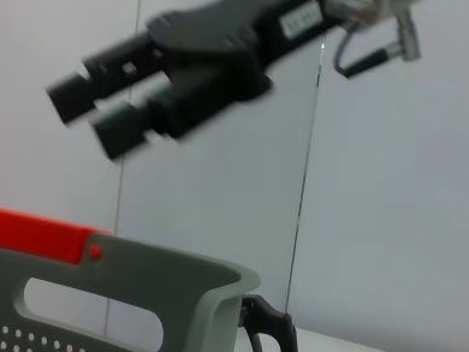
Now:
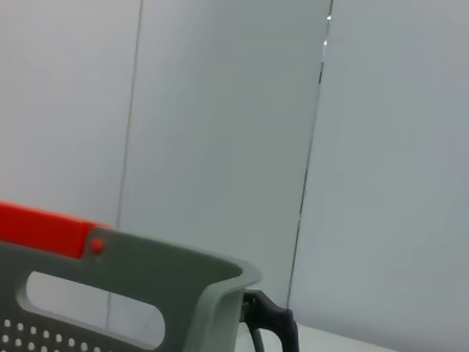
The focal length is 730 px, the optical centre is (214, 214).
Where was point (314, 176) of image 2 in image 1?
[312, 179]
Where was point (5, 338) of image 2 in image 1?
[3, 344]
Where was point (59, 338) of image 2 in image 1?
[57, 344]
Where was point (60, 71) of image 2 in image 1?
[57, 76]
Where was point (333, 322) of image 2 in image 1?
[332, 326]
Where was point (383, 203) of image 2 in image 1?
[381, 207]
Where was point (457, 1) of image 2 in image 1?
[454, 5]
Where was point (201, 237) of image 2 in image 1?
[199, 241]
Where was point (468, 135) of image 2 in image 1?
[465, 138]
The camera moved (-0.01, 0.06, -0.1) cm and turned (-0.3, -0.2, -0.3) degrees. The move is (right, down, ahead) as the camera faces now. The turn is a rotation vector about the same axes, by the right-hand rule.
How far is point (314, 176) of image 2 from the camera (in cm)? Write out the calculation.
Same point in image 1: (312, 179)
Lens distortion: small
Without the rotation = (312, 179) rotated by (0.3, 0.2, 0.3) degrees = (315, 176)
Shift in x = 315 − 314 = 1 px, too small to triangulate
Depth by eye ≈ 100.1 cm
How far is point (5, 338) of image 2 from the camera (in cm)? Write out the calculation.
Same point in image 1: (3, 344)
Lens distortion: small
Without the rotation = (3, 344) rotated by (0.3, 0.2, 0.3) degrees = (5, 339)
Shift in y = 339 − 338 = 1 px, too small to triangulate
Depth by eye ≈ 46.6 cm
